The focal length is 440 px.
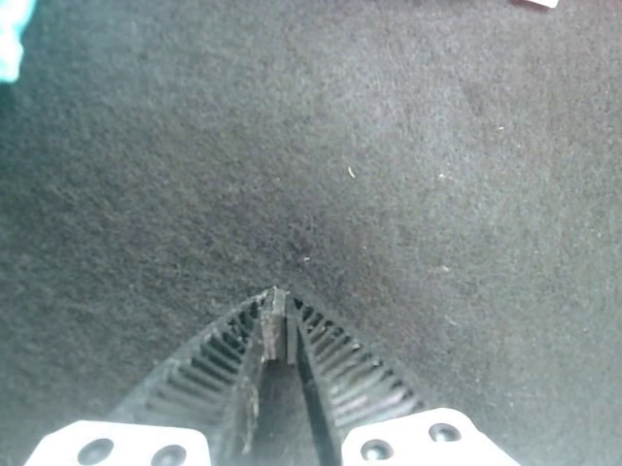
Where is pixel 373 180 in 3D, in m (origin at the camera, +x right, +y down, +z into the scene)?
(0.022, -0.015, 0.143)

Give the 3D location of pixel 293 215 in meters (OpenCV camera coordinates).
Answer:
(-0.004, -0.004, 0.137)

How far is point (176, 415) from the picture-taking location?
0.284ft

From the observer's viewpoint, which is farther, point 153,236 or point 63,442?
point 153,236

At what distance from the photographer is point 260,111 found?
138 millimetres

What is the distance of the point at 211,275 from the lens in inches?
5.13

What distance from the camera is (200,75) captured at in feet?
0.44

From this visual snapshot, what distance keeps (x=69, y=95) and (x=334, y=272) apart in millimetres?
93

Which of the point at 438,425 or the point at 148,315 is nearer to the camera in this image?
the point at 438,425

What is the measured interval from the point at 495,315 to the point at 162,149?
4.63 inches

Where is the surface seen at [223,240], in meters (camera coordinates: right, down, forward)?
(-0.025, 0.004, 0.132)

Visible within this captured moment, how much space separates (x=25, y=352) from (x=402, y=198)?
0.12 m

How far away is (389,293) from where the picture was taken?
5.49 inches

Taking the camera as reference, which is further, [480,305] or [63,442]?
[480,305]

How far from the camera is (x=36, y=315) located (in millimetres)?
121

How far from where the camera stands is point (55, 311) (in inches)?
4.81

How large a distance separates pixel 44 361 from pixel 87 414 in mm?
19

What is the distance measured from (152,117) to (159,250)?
4.0cm

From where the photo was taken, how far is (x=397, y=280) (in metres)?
0.14

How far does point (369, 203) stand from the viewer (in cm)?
14.2
